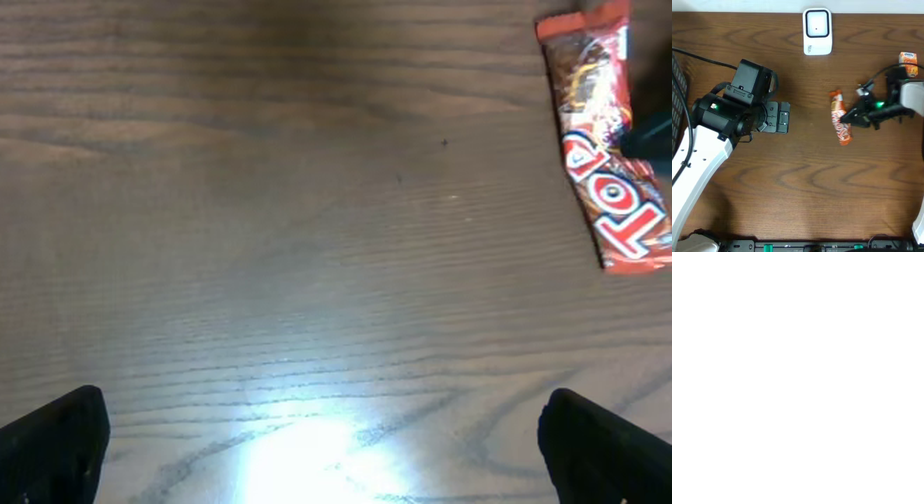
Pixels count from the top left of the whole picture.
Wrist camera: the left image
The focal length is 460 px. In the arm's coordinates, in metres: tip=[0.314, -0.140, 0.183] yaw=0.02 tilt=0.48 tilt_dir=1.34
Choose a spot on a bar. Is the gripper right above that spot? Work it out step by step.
Bar: pixel (611, 156)
Where the gripper would land: (279, 309)
Gap right in the picture ≈ 0.215 m
Gap up in the picture ≈ 0.103 m
Picture right, in the arm's axes = (cos(yaw), sin(yaw)) = (cos(0.02), sin(0.02)) = (1.000, 0.020)
Picture up, in the arm's axes = (-sin(yaw), cos(yaw)) = (-0.020, 1.000)
Move = gap right × picture right + gap up × picture up = 0.215 × (1.000, 0.020) + 0.103 × (-0.020, 1.000) = (0.213, 0.107) m
New position = tip + move = (0.314, -0.140) + (0.213, 0.107) = (0.527, -0.033) m
Length of the move = √(0.213² + 0.107²) = 0.238 m
Lined up (within 0.02 m)? 0.238 ≥ 0.02, so no
